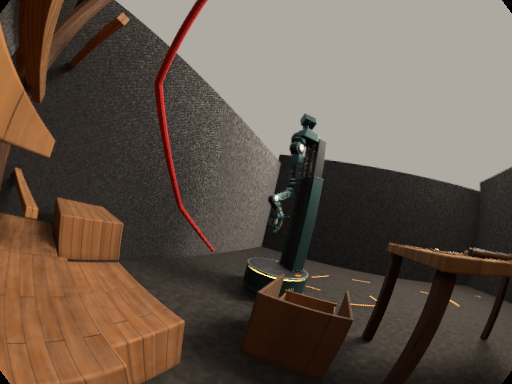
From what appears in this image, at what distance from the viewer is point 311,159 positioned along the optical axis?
1592 millimetres

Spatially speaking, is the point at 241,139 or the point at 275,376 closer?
the point at 275,376

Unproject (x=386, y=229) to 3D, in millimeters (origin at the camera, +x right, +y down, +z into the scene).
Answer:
(2396, 689, 2832)

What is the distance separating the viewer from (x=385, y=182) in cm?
299.4

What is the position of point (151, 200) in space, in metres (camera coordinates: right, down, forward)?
(-0.864, 0.070, 1.390)

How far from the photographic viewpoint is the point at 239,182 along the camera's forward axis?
2603mm

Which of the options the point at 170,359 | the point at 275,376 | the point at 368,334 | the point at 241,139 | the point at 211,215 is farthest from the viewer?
the point at 241,139

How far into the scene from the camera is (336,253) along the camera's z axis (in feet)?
10.301

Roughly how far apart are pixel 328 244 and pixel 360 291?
1488mm

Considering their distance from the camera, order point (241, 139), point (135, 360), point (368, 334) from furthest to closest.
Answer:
point (241, 139)
point (368, 334)
point (135, 360)

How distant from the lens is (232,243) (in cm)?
270.4

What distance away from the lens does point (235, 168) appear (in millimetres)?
2452

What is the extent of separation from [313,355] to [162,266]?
1339 mm

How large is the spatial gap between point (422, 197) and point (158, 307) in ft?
13.498

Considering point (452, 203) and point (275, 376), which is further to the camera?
point (452, 203)

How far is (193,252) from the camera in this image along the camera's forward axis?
1956 mm

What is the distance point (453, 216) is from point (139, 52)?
16.927ft

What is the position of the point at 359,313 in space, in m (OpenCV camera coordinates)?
(0.869, 1.020, 1.180)

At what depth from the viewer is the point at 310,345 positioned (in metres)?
0.544

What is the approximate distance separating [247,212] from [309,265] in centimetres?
135.3

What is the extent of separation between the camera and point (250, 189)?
2.930 metres

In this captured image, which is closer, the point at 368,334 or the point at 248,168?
the point at 368,334

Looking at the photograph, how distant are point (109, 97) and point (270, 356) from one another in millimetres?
1724
